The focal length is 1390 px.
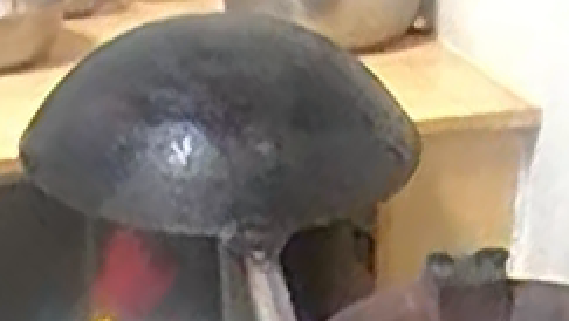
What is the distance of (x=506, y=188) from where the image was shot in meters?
1.30

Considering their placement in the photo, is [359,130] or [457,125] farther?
[457,125]

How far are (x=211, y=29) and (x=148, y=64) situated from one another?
0.12m

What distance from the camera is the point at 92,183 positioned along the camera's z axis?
112.8cm

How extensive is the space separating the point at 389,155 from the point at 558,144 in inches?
7.67

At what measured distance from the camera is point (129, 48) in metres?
1.14

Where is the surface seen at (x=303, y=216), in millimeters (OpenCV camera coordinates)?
(15, 45, 1101)

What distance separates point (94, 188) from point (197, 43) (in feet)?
0.53

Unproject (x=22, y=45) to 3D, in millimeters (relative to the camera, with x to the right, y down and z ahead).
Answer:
(-277, -121, 1458)

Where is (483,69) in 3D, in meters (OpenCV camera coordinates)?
(0.195, -0.090, 1.364)

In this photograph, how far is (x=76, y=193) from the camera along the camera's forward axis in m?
1.14

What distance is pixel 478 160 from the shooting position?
1327mm

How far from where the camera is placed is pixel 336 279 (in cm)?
136.5

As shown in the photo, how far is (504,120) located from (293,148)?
0.896 ft

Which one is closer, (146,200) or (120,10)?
(146,200)

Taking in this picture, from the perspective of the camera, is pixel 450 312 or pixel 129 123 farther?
pixel 129 123

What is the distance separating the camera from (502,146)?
4.283 feet

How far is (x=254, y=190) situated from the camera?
1088 millimetres

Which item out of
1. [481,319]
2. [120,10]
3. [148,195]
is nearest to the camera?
[481,319]

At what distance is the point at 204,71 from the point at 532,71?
32.2 centimetres

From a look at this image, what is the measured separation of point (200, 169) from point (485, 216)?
1.174 feet

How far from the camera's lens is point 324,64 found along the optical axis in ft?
3.83

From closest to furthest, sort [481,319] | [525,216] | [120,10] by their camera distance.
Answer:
[481,319] → [525,216] → [120,10]
